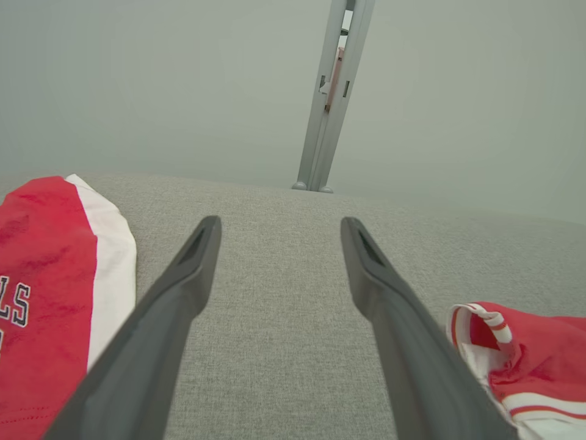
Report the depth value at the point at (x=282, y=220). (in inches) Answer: 14.5 in
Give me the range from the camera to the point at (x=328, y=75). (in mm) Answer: 663 mm
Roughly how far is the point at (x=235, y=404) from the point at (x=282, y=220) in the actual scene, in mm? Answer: 217 mm
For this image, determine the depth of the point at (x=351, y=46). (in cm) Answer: 62.8 cm
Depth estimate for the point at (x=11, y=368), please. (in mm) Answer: 165 mm
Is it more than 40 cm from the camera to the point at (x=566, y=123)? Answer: yes
